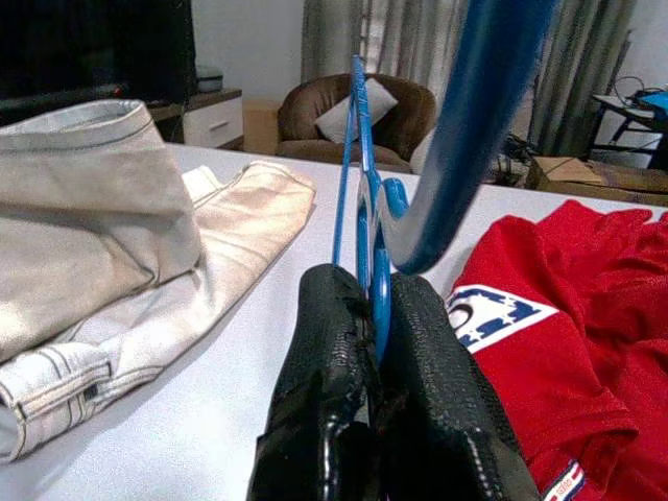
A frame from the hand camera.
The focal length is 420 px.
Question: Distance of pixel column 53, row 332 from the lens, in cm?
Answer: ~29 cm

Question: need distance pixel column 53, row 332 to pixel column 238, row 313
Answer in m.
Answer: ~0.14 m

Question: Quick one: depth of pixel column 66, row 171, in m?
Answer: ~0.29 m

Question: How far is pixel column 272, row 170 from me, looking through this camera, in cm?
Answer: ~57 cm

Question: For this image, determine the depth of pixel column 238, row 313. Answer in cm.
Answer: ~37 cm

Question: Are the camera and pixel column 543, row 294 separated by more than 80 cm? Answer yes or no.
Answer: no

